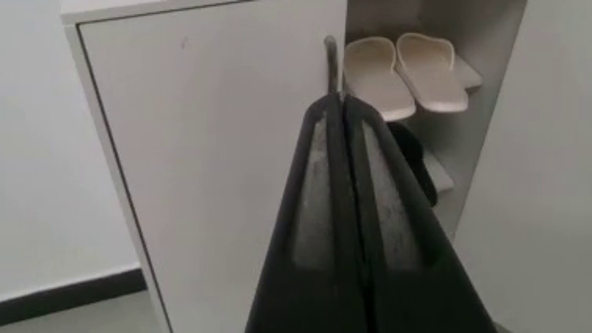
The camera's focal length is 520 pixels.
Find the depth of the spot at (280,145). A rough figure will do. 0.57 metres, roughly.
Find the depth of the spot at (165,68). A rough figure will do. 0.46 metres, roughly.
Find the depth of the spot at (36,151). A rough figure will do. 0.80 metres, roughly.
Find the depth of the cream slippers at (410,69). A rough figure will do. 0.68 metres, roughly.
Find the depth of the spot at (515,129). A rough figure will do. 0.65 metres, roughly.
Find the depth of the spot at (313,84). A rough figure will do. 0.52 metres, roughly.
